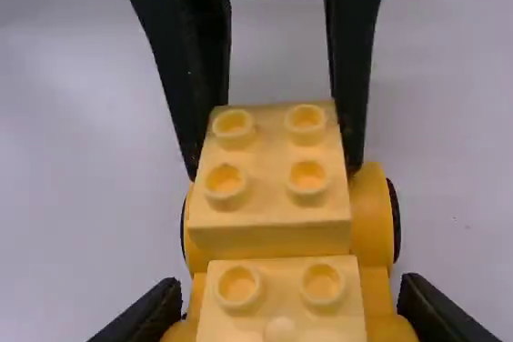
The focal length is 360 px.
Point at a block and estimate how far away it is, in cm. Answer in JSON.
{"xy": [282, 318], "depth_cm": 6.8}
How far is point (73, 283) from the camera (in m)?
0.122
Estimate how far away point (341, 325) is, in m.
0.066
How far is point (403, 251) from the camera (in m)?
0.118
